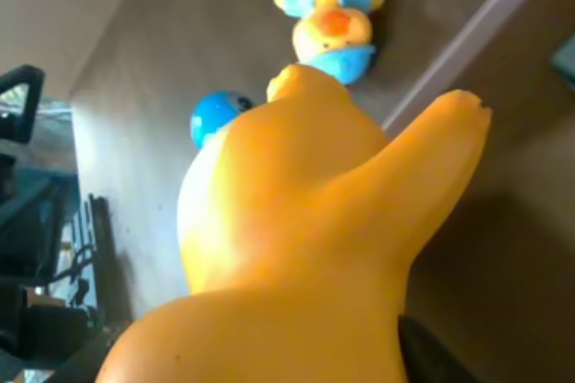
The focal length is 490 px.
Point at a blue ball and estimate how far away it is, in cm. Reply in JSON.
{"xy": [224, 105], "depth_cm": 39.4}
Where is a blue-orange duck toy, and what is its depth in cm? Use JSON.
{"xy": [329, 0], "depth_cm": 34.3}
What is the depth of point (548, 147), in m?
0.234
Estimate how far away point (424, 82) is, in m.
0.187
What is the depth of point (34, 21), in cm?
84.0
